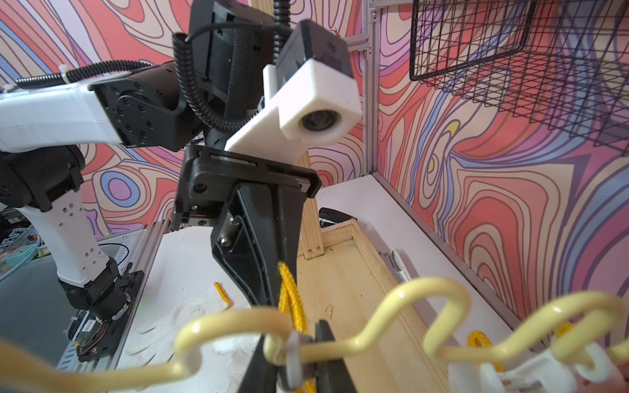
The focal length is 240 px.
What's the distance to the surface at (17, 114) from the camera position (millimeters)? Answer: 239
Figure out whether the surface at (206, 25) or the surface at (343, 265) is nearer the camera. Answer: surface at (206, 25)
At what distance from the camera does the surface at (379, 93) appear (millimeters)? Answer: 738
